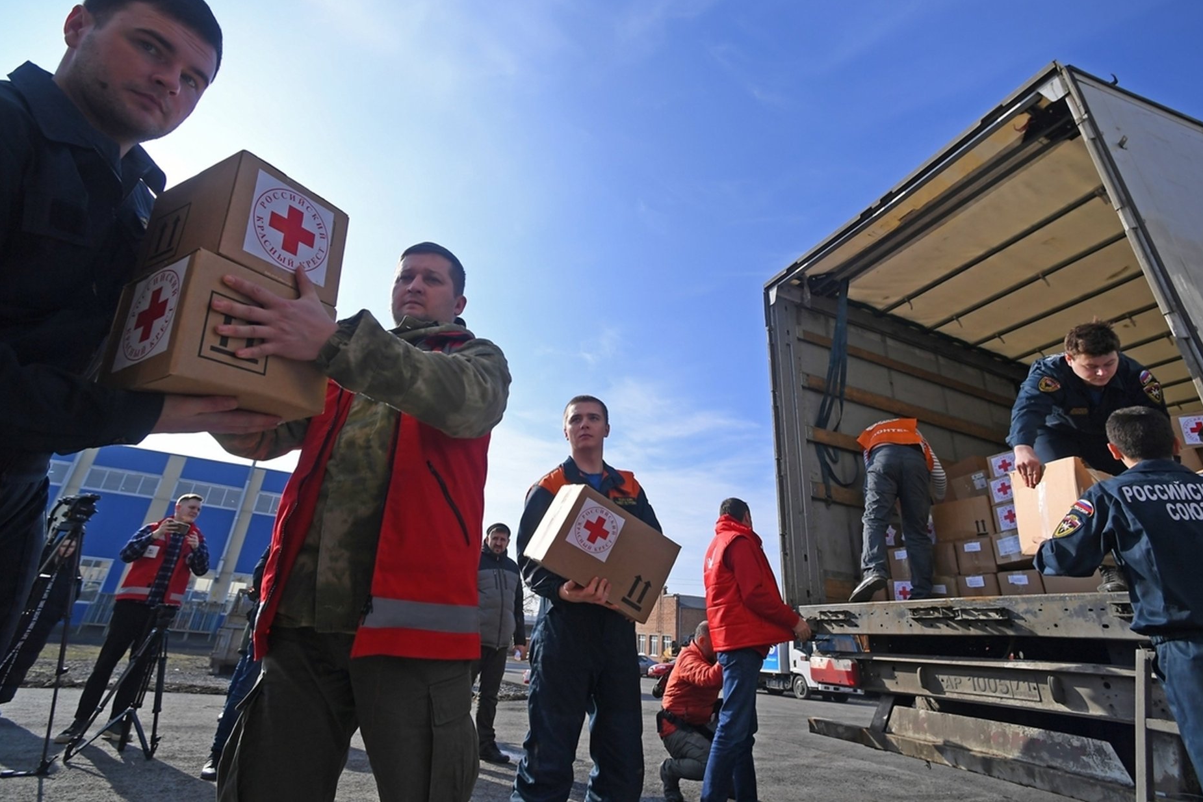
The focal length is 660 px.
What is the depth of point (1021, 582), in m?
3.902
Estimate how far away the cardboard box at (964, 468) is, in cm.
483.2
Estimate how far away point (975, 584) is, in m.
4.203
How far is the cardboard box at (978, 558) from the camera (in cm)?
429.7
